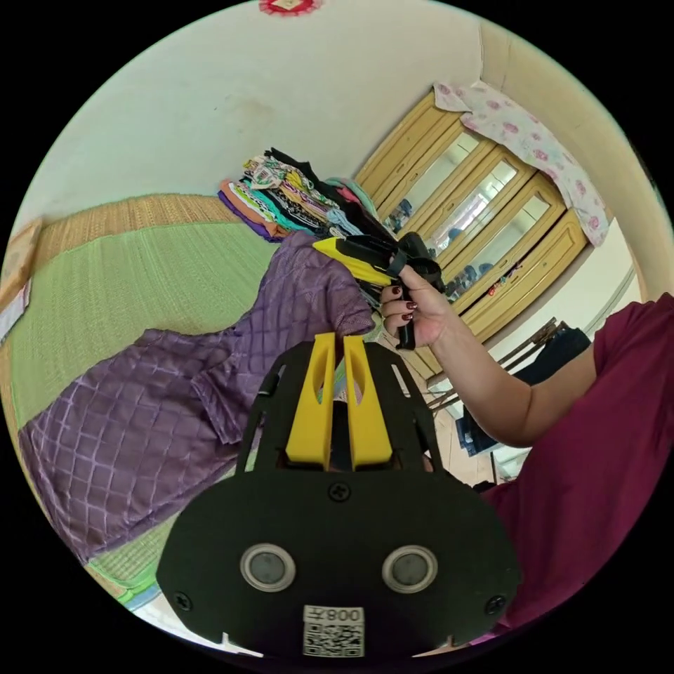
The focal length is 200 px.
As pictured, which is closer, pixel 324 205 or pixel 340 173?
pixel 324 205

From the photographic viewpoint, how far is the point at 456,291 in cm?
186.8

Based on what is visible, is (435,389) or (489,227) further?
(435,389)

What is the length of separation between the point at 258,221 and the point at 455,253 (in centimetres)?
185.0

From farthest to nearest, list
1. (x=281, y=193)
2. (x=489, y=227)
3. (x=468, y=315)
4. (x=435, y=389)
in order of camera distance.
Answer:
(x=435, y=389), (x=468, y=315), (x=489, y=227), (x=281, y=193)

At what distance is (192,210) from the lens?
0.691 metres

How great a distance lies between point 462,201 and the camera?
1445 mm

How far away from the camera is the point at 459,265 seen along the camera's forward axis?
1.750 meters

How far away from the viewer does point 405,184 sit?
5.119 feet

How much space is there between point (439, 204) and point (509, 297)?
1.199 meters

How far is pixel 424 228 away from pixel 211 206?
6.188ft

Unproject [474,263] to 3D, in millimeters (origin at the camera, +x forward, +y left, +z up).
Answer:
(1665, -1390, 829)

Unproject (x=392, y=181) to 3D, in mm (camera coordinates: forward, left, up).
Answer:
(1580, -538, 1663)

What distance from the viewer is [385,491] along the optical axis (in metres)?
0.047

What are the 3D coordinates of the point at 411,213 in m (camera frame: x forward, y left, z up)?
(1.710, -0.739, 1.346)

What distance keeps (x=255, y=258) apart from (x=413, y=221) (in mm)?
1733

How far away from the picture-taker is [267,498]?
44mm

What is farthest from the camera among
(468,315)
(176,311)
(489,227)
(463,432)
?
(468,315)

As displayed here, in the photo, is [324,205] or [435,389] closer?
[324,205]

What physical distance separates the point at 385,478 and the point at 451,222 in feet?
7.540

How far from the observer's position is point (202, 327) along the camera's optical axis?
46.5 centimetres

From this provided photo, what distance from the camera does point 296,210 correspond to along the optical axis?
2.872ft

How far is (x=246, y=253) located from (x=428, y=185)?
192.8cm
